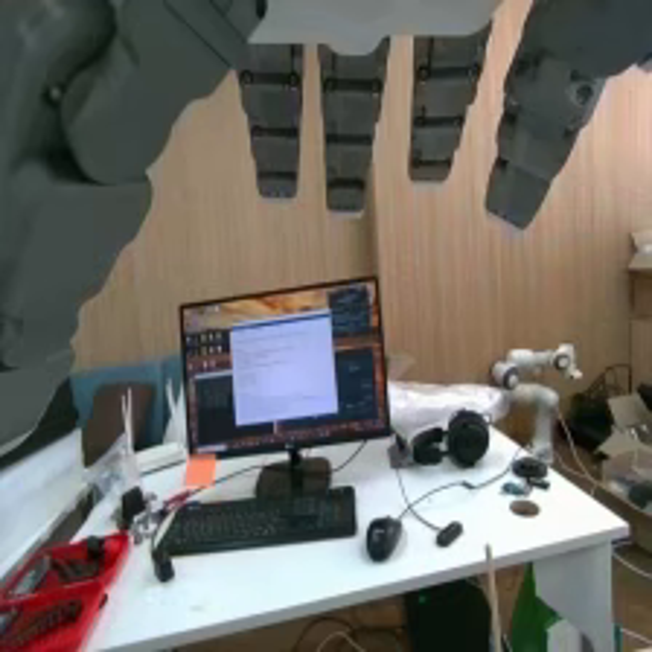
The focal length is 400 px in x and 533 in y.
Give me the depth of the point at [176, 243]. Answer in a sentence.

The point at [176, 243] appears at a camera distance of 99.3 inches.

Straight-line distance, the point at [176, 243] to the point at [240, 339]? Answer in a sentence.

The distance of the point at [176, 243] from the point at [240, 339] is about 66.9 inches.

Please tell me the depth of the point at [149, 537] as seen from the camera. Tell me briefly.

The scene depth at the point at [149, 537] is 35.9 inches.

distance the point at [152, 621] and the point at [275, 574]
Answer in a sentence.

Measured point to point, the point at [152, 621] and the point at [275, 574] are 8.5 inches apart.

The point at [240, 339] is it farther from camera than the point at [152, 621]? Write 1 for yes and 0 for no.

1

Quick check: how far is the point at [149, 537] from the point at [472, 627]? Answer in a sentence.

distance from the point at [149, 537] to the point at [472, 627] is roughly 32.0 inches

